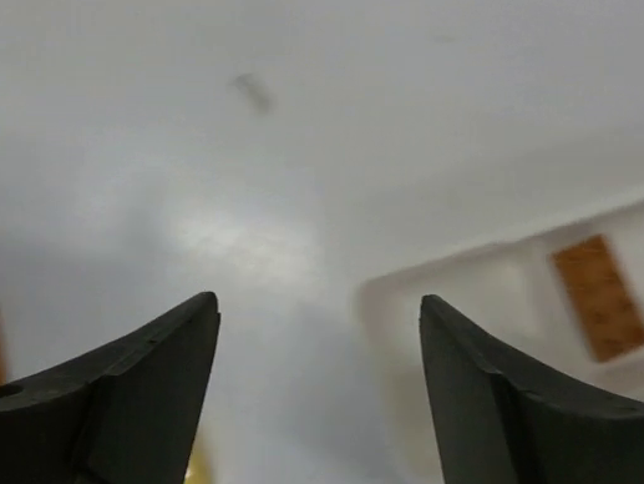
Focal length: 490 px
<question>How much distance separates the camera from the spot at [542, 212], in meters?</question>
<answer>It's about 0.271 meters away.</answer>
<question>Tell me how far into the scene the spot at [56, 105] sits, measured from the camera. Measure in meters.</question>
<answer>I'd say 0.297 meters.</answer>
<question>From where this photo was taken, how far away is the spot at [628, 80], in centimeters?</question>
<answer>Roughly 27.5 centimeters.</answer>
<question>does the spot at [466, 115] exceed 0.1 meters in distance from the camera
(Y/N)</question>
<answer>Y</answer>
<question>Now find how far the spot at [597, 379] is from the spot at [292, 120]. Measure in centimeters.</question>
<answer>Close to 22.4 centimeters.</answer>
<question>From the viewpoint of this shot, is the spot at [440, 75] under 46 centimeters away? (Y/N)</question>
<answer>Y</answer>
